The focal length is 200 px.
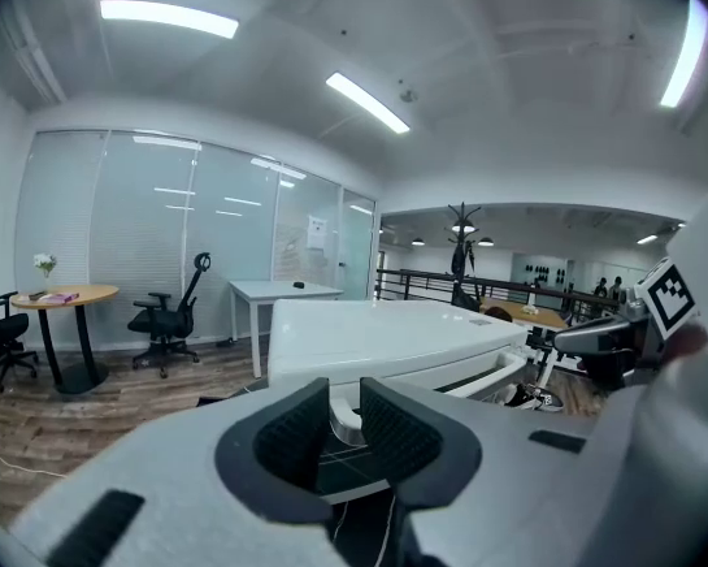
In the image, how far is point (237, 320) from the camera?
2228 millimetres

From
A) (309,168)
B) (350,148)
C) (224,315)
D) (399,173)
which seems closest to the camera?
(224,315)

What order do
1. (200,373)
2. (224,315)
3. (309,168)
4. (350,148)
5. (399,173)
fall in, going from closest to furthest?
(200,373)
(224,315)
(309,168)
(350,148)
(399,173)

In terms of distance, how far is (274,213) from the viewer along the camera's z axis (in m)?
2.444

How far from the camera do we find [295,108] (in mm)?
2306

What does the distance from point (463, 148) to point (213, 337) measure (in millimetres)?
4658

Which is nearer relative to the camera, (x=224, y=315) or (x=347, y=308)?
(x=347, y=308)

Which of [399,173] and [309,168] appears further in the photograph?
[399,173]

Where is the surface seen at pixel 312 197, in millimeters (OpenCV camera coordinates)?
(-629, -1331, 2816)

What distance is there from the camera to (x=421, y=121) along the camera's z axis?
9.020 ft

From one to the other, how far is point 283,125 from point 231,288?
2395 millimetres

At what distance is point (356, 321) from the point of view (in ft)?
0.948

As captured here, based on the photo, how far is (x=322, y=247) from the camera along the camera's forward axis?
3.098 metres

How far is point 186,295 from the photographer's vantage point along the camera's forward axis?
4.895 feet

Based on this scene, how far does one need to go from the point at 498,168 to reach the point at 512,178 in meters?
0.279

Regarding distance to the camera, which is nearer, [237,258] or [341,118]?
[237,258]

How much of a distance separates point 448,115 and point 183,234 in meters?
4.277

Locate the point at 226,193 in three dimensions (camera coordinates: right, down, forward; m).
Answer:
(-1.511, -1.088, 1.952)

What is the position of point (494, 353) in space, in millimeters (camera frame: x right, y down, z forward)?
(215, 106, 257)

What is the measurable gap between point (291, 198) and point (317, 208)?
1.526ft

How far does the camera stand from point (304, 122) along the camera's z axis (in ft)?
8.099

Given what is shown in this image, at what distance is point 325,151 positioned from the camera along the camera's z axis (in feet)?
9.297

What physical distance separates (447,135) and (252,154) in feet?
10.499
